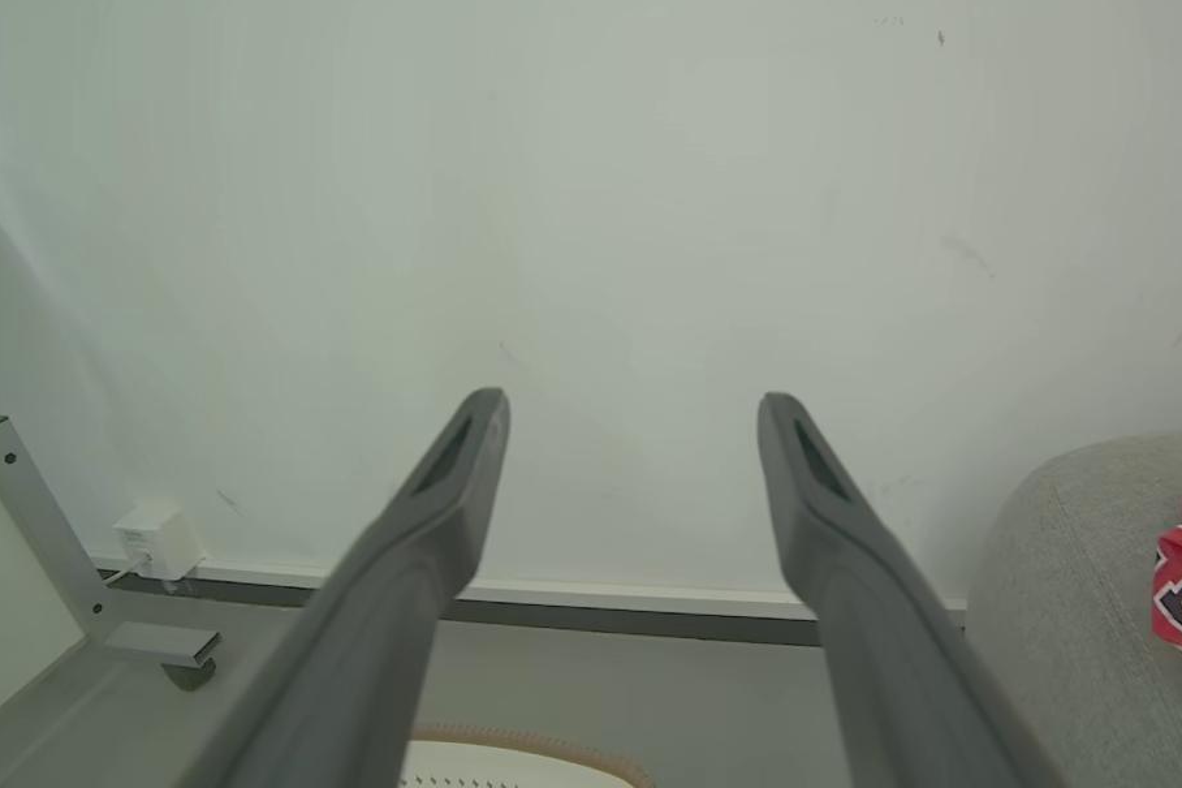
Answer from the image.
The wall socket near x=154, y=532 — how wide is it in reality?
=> 9.3 cm.
